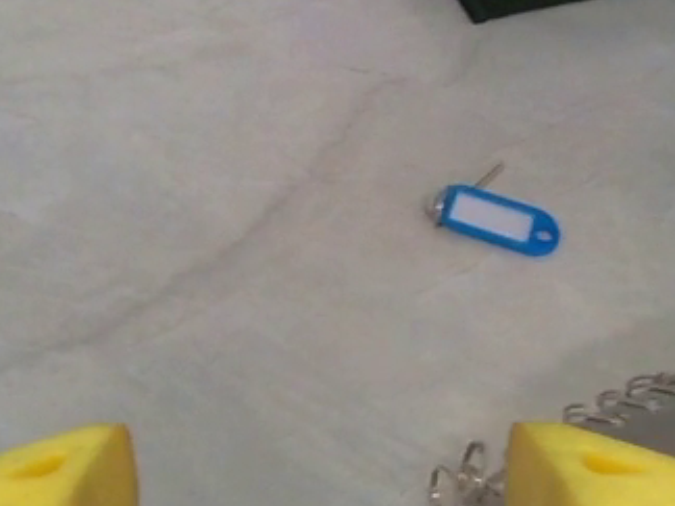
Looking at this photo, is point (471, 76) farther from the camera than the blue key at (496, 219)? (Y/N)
Y

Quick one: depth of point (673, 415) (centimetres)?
27.1 cm or so.

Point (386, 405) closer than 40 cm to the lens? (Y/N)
Y

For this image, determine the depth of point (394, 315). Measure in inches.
I'd estimate 11.6 in.

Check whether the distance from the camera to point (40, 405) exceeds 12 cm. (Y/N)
Y

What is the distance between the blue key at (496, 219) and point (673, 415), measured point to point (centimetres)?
That's roughly 9.1 cm.

